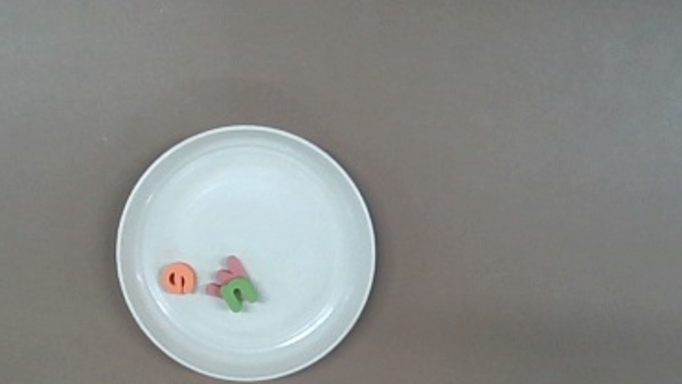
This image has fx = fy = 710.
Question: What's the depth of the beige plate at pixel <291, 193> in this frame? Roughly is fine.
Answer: 22 inches

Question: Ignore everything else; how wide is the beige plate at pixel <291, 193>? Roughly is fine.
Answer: 8 inches

